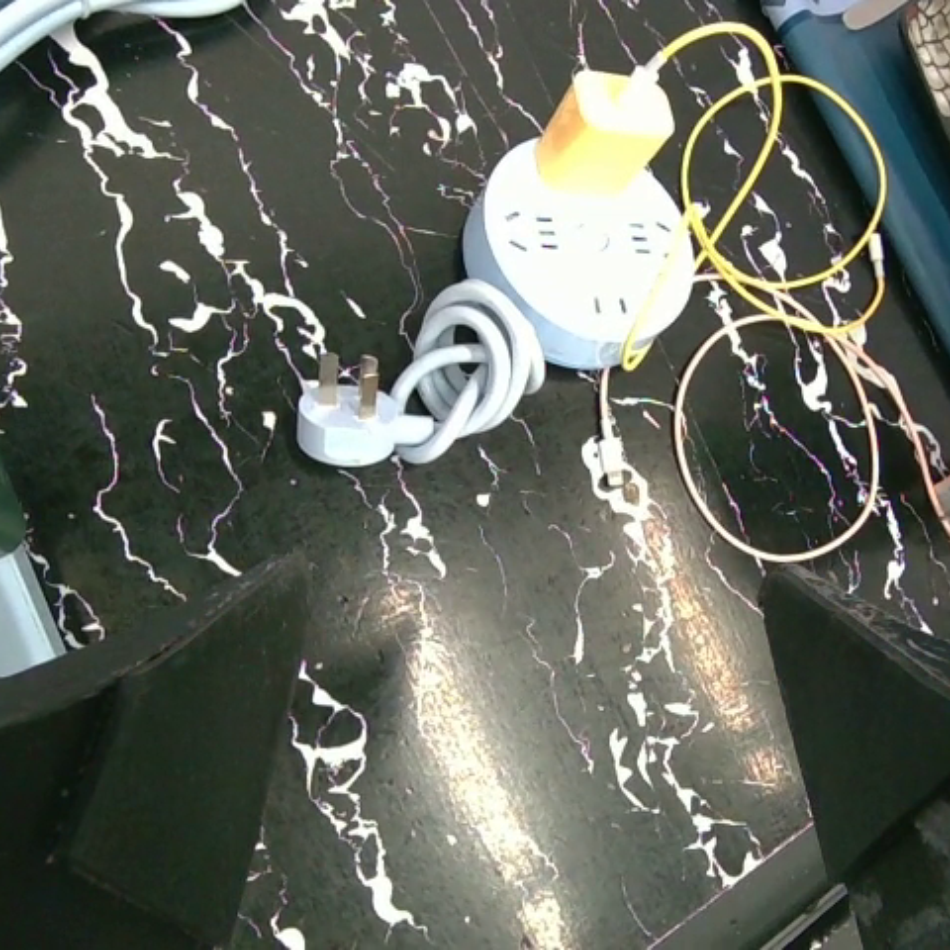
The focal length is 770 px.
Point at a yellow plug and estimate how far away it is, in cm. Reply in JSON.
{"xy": [612, 123], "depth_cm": 29.4}
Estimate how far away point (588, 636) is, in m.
0.33
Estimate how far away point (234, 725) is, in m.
0.11
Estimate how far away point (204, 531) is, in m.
0.28
